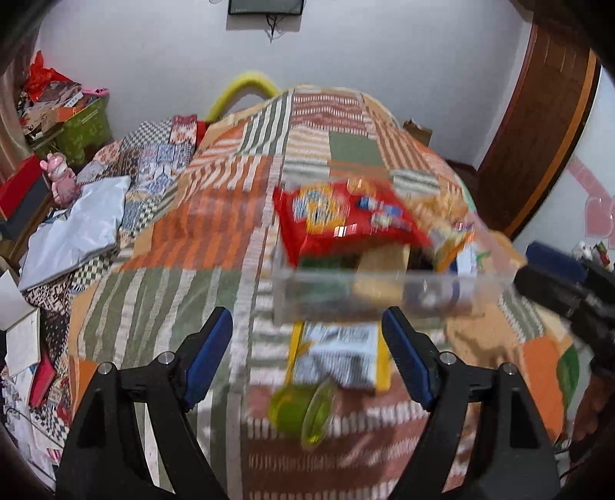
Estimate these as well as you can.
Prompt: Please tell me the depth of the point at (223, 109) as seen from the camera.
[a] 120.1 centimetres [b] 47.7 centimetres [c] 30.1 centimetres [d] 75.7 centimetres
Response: [a] 120.1 centimetres

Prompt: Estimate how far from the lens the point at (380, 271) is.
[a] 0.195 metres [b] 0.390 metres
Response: [a] 0.195 metres

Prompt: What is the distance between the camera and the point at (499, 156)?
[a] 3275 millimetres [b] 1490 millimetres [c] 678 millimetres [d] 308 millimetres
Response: [b] 1490 millimetres

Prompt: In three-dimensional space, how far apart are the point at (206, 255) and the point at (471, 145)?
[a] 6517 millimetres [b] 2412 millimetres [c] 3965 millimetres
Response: [b] 2412 millimetres

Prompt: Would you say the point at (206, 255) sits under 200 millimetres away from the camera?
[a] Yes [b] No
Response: [b] No

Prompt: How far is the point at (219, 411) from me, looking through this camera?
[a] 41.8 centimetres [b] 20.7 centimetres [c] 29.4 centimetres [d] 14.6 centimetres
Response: [d] 14.6 centimetres

